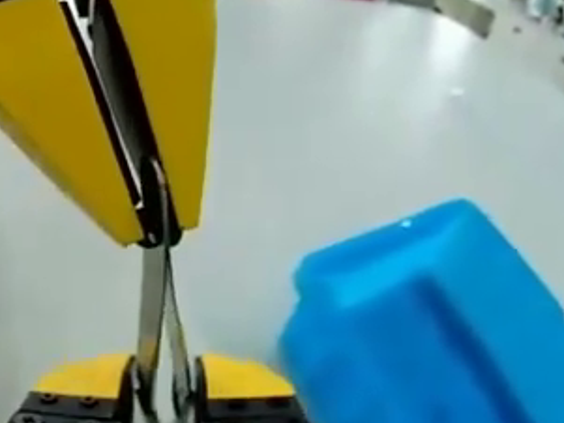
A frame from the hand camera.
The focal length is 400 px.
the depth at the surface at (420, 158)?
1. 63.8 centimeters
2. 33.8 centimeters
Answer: 2
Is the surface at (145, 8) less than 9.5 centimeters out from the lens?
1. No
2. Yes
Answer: 2
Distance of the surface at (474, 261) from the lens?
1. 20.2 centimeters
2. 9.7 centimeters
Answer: 1
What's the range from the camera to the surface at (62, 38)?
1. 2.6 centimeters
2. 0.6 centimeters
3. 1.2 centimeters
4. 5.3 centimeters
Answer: 4
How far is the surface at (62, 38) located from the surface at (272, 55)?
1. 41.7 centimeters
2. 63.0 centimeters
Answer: 1
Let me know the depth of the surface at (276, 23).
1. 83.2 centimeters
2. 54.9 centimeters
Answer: 2
